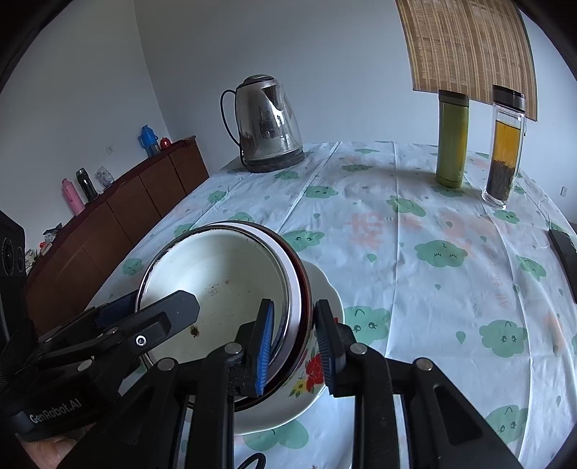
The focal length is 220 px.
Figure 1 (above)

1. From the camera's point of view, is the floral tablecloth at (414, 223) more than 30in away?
no
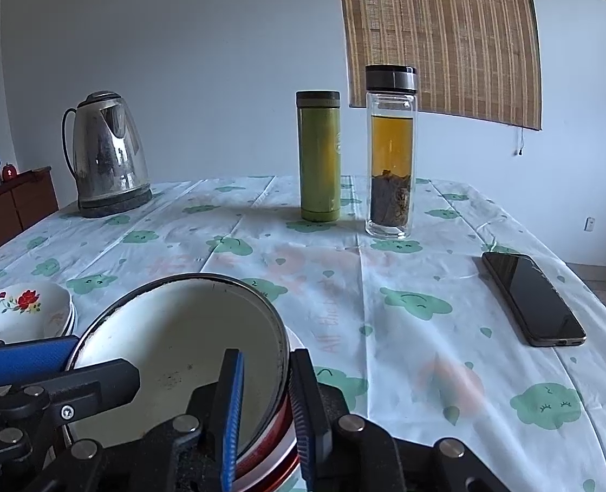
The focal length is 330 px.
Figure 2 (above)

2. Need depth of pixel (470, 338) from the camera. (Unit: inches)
9.6
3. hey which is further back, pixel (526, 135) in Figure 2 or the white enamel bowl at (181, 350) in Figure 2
pixel (526, 135) in Figure 2
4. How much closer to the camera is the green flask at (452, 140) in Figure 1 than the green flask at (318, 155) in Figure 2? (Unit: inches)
6.5
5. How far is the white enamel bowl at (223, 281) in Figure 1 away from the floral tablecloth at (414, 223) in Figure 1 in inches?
10.1
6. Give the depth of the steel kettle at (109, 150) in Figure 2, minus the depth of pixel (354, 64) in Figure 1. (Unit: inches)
-22.7
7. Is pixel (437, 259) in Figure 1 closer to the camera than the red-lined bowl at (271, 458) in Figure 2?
no
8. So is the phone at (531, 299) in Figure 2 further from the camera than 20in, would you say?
no
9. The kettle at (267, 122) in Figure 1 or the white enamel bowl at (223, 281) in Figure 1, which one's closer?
white enamel bowl
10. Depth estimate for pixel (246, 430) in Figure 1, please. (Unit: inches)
4.0
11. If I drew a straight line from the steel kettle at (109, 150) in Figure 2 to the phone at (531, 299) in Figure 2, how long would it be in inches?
27.1
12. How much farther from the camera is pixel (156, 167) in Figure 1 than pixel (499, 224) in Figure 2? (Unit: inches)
48.1
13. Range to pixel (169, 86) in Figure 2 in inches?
63.8
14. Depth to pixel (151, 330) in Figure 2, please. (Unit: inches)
6.1
